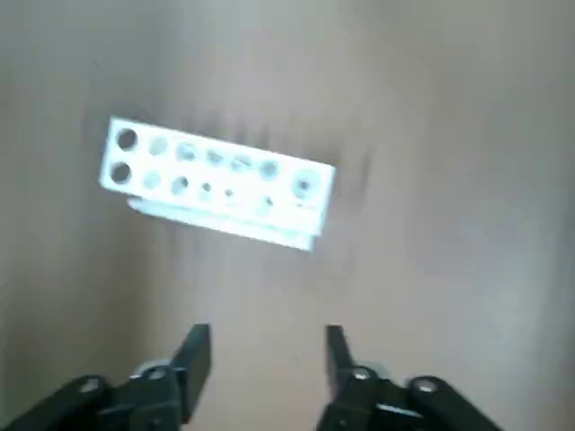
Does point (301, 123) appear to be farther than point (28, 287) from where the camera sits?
No

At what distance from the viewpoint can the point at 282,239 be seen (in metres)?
0.426

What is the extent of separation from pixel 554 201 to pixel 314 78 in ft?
1.057

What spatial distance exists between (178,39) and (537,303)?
0.545 metres

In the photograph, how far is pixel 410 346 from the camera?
43.1 centimetres

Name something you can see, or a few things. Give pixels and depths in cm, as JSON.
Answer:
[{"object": "rack", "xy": [216, 183], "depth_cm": 35.2}]

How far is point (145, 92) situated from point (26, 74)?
156mm

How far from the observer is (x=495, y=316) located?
0.424 metres

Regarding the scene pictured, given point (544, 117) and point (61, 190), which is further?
point (61, 190)

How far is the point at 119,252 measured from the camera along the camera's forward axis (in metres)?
0.441

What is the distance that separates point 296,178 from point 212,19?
0.238 meters

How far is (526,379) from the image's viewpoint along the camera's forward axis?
426 millimetres

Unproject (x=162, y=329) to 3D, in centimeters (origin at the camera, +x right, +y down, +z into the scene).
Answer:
(-16.2, 14.4, 44.4)

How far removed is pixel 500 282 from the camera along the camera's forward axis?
421 millimetres

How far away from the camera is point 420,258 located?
424mm

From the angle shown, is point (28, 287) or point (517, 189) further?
point (28, 287)

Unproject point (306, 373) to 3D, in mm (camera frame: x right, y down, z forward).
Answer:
(23, 198, 439)

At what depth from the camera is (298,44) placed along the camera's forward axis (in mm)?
416
